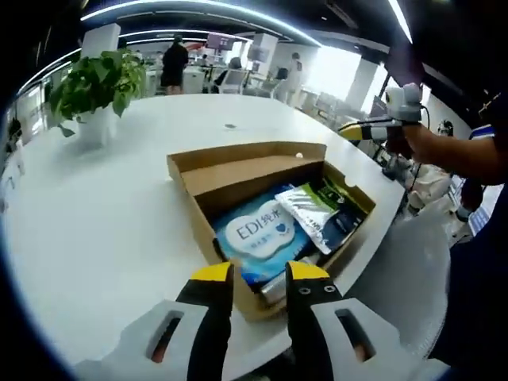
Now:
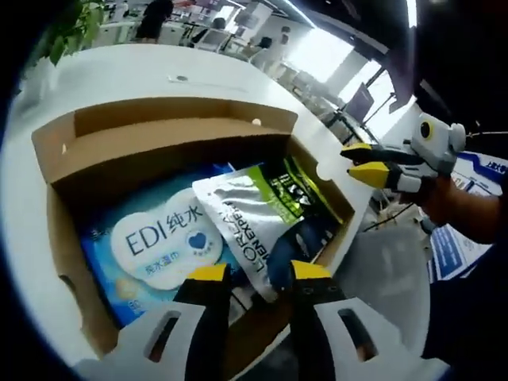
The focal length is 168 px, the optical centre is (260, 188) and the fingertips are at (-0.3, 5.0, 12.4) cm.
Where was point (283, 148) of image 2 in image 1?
[321, 171]
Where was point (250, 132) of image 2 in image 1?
[298, 164]
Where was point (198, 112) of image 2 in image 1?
[257, 153]
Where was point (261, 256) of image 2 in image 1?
[318, 230]
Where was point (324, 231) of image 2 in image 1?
[355, 218]
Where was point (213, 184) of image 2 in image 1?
[285, 196]
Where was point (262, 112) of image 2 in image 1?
[301, 147]
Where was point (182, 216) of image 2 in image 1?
[270, 215]
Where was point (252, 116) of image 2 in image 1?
[295, 151]
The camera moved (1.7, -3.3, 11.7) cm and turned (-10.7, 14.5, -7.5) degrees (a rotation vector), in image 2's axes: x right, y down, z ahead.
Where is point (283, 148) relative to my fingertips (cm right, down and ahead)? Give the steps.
Match in image 1: (321, 171)
Lens distortion: small
Corrected for the turn = (321, 171) rotated by (10.7, -14.5, 7.5) degrees = (281, 146)
Disparity in x = 281 - 283 = -2 px, too small to triangulate
Depth ≈ 25.3 cm
Right of the camera ≈ 3.6 cm
Down from the camera ≈ -6.2 cm
Offset = (right, down, depth) - fingertips = (3.6, -6.2, 25.3) - (-0.3, 5.0, 12.4) = (3.9, -11.2, 12.9) cm
If I closed now, would that point be between the fingertips? no
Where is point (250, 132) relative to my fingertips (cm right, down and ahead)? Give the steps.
Match in image 1: (298, 164)
Lens distortion: too large to triangulate
Depth ≈ 19.3 cm
Right of the camera ≈ -1.2 cm
Down from the camera ≈ -6.7 cm
Offset = (right, down, depth) - fingertips = (-1.2, -6.7, 19.3) - (-0.3, 5.0, 12.4) = (-0.9, -11.7, 6.9) cm
If I closed now, would that point be between the fingertips? no
